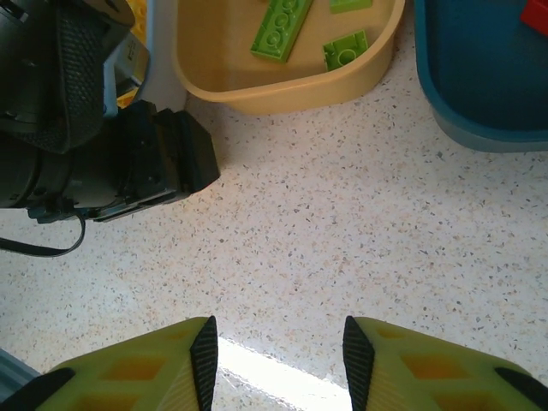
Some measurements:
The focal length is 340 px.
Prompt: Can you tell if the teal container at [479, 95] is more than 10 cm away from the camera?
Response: yes

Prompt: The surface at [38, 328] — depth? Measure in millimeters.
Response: I'd estimate 359 mm.

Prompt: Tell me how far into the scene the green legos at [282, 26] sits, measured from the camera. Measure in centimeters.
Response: It's 27.1 cm away.

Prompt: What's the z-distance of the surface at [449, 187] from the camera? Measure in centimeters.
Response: The depth is 22.7 cm.

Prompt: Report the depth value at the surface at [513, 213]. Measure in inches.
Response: The camera is 8.3 in from the surface at [513, 213].

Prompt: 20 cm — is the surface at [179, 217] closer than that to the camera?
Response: no

